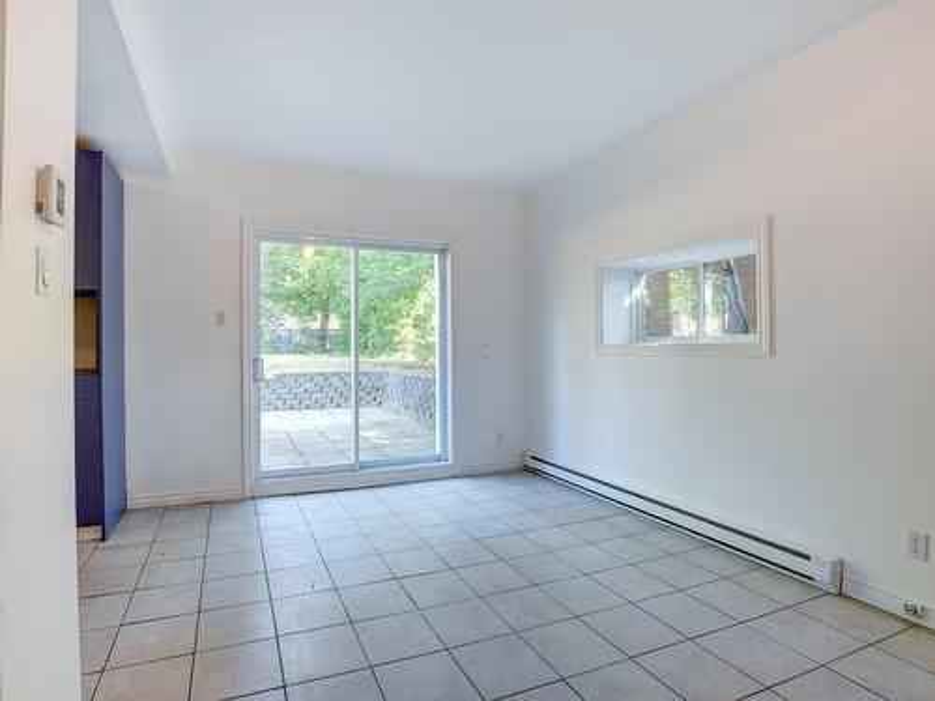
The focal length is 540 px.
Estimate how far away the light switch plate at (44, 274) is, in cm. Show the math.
Edges: (41, 246), (41, 295)
Actual size: about 11.8 cm
Size in the image = 295 - 246 = 49 px
Depth = focal length * actual size / size in the image = 540 * 11.8 / 49 = 130.0 cm
